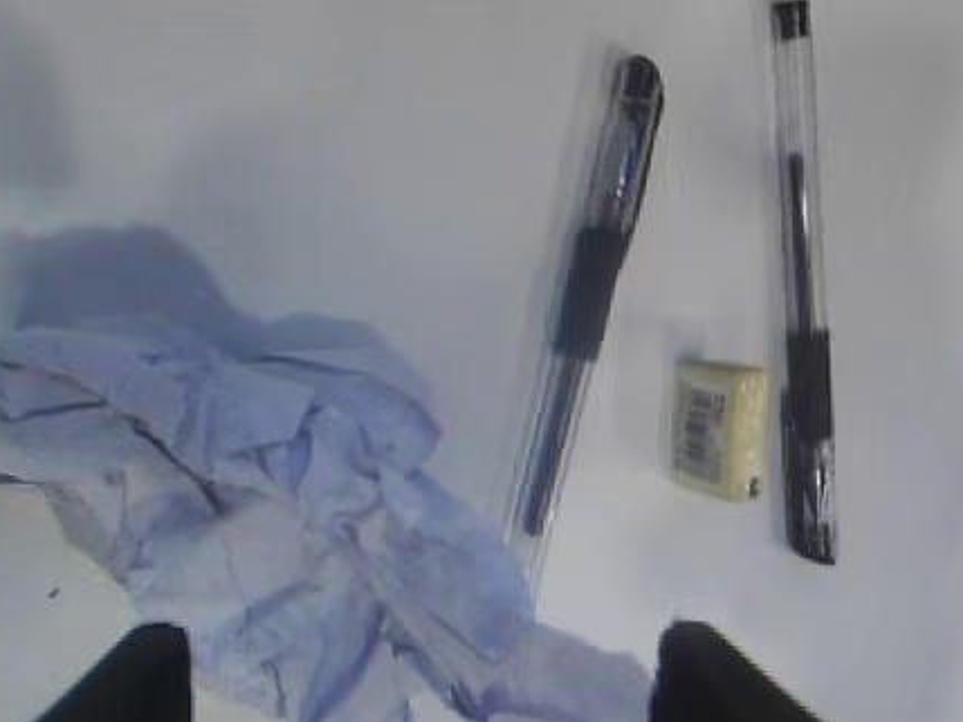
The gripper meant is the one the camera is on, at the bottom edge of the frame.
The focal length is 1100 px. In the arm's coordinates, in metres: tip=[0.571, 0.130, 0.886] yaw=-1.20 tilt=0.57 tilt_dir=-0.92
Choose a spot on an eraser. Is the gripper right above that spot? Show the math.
Eraser: pixel (717, 427)
Going straight down, the gripper lands at: (177, 510)
Gap right in the picture ≈ 0.140 m
Gap up in the picture ≈ -0.004 m
Picture right, in the arm's axes = (cos(yaw), sin(yaw)) = (cos(-1.20), sin(-1.20)) = (0.362, -0.932)
Picture up, in the arm's axes = (-sin(yaw), cos(yaw)) = (0.932, 0.362)
Move = gap right × picture right + gap up × picture up = 0.140 × (0.362, -0.932) + (-0.004) × (0.932, 0.362) = (0.047, -0.132) m
Goal = tip + move = (0.571, 0.130) + (0.047, -0.132) = (0.618, -0.002) m
Distance to move = √(0.047² + (-0.132)²) = 0.140 m
Lined up (within 0.02 m)? 0.140 ≥ 0.02, so no
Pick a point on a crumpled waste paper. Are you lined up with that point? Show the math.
Crumpled waste paper: pixel (250, 492)
Going straight down, the gripper lands at: (177, 510)
Gap right in the picture ≈ 0.012 m
Gap up in the picture ≈ 0.003 m
Picture right, in the arm's axes = (cos(yaw), sin(yaw)) = (cos(-1.20), sin(-1.20)) = (0.362, -0.932)
Picture up, in the arm's axes = (-sin(yaw), cos(yaw)) = (0.932, 0.362)
Move = gap right × picture right + gap up × picture up = 0.012 × (0.362, -0.932) + 0.003 × (0.932, 0.362) = (0.007, -0.010) m
Goal = tip + move = (0.571, 0.130) + (0.007, -0.010) = (0.578, 0.120) m
Distance to move = √(0.007² + (-0.010)²) = 0.012 m
Lined up (within 0.02 m)? 0.012 < 0.02, so yes
